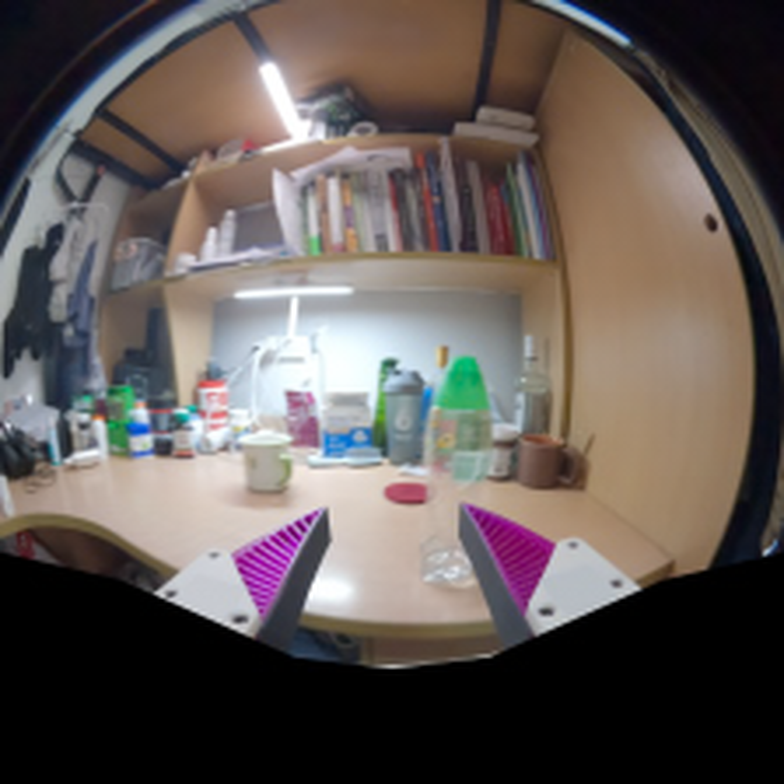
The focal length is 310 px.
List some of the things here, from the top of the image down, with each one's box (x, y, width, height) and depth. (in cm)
book: [441, 136, 21, 116]; 57.1 cm
book: [452, 158, 28, 94]; 59.0 cm
book: [368, 168, 24, 84]; 62.0 cm
book: [326, 172, 20, 80]; 60.3 cm
book: [483, 178, 25, 78]; 61.2 cm
clear glass bottle: [514, 336, 39, 98]; 64.5 cm
clear plastic bottle: [420, 357, 74, 231]; 25.5 cm
green bottle: [371, 357, 28, 98]; 77.5 cm
gray shaker bottle: [385, 368, 39, 98]; 68.3 cm
white mug: [238, 430, 56, 64]; 48.4 cm
brown mug: [518, 434, 66, 56]; 52.0 cm
red round coaster: [385, 483, 42, 21]; 52.2 cm

